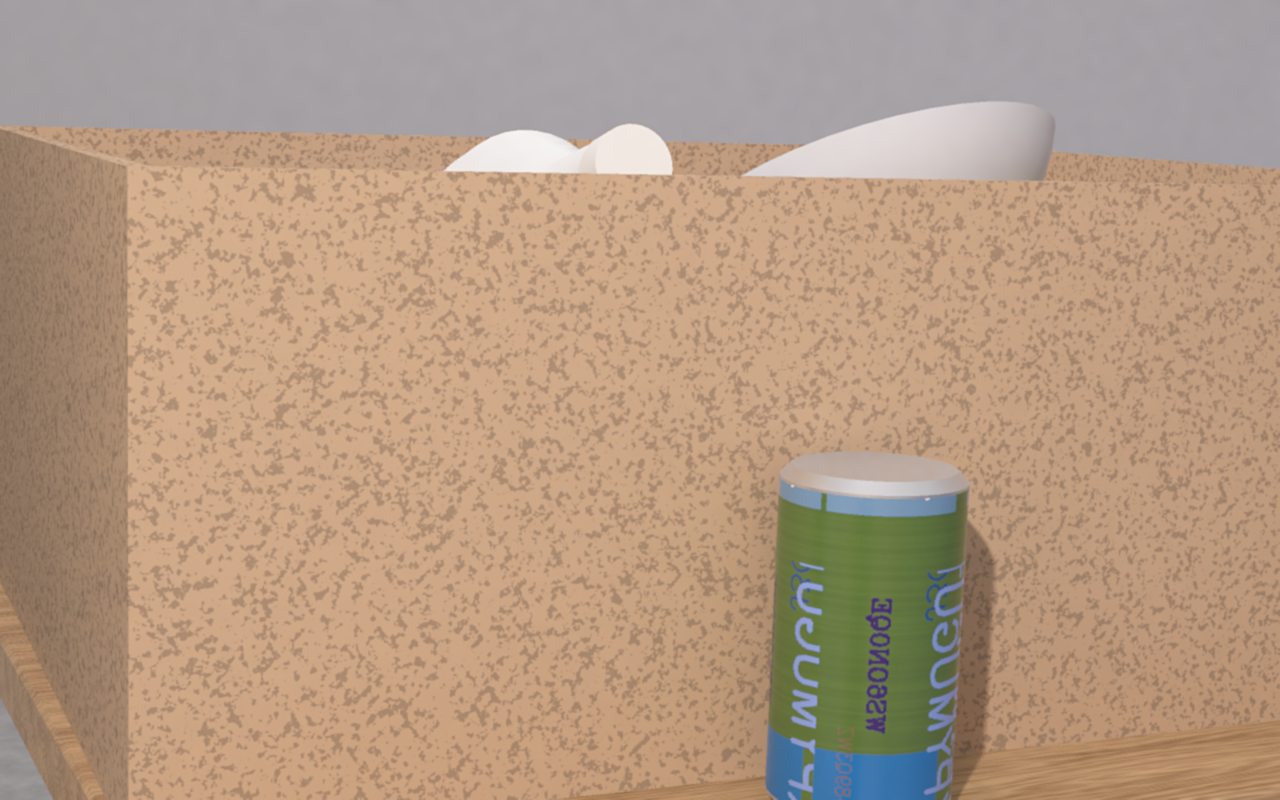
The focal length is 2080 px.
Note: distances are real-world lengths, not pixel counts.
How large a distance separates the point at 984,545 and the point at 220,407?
297 millimetres

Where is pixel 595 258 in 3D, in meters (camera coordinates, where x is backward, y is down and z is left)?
(-0.711, -0.048, 0.015)

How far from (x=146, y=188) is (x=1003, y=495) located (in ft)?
1.117

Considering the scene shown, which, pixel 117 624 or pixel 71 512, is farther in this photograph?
pixel 71 512

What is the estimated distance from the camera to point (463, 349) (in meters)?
0.697

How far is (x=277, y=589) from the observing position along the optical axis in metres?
0.684

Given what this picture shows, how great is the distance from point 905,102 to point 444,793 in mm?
2781

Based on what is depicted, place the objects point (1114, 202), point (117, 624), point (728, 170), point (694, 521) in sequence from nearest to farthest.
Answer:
1. point (117, 624)
2. point (694, 521)
3. point (1114, 202)
4. point (728, 170)

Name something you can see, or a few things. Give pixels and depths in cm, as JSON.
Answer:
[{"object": "can", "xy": [866, 627], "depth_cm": 70.1}]

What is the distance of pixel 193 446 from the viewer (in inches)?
26.22

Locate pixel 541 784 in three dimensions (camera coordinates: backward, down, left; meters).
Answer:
(-0.733, 0.135, 0.035)

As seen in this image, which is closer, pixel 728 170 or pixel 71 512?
pixel 71 512

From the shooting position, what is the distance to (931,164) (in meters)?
0.837

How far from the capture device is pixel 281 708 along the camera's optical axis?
2.267 ft

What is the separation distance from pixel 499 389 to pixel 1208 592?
1.039ft

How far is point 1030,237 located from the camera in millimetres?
778

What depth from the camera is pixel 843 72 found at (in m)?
3.398

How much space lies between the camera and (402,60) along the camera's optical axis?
355.3cm
